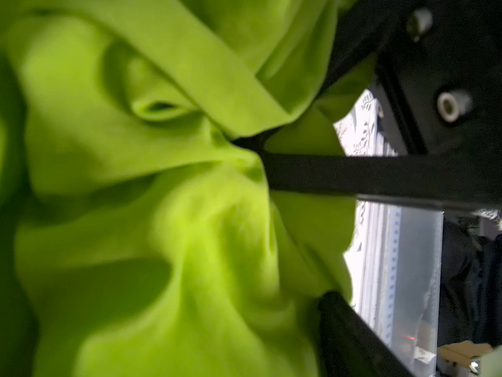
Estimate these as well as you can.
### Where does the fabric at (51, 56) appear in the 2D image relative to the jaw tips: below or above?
Above

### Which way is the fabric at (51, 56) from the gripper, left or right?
Left

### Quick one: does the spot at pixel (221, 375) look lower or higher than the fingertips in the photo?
Lower

